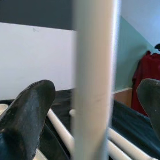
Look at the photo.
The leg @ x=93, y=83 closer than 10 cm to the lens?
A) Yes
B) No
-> A
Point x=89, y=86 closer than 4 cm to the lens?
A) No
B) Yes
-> A
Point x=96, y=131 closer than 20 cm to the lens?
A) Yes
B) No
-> A
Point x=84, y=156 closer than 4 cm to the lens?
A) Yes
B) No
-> B
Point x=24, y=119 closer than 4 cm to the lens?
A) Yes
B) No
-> B
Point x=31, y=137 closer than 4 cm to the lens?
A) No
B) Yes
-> A
